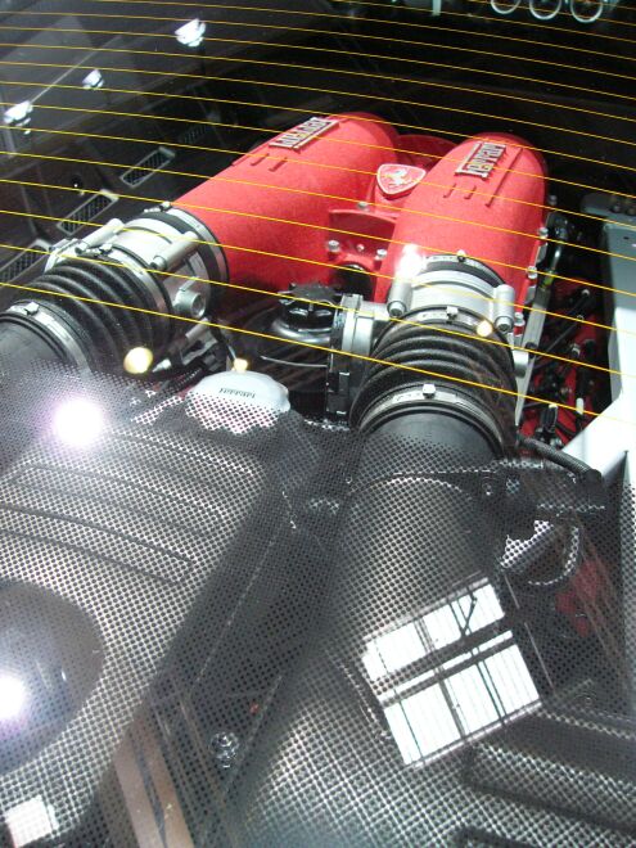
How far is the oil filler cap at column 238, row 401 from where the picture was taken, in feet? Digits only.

3.8

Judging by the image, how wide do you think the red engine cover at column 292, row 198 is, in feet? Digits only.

0.6

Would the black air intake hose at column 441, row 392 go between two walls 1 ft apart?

yes

